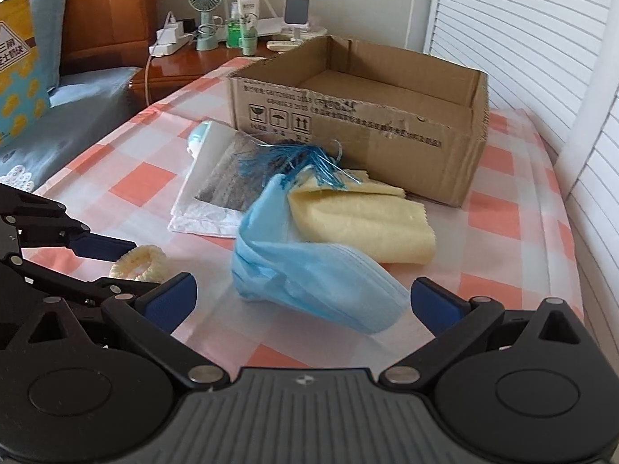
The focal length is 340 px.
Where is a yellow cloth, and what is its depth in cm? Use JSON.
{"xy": [361, 225], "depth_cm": 22.7}
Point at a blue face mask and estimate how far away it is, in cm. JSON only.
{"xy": [316, 279], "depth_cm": 17.8}
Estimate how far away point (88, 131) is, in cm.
58.1
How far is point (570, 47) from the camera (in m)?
0.350
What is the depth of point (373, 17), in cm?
95.4
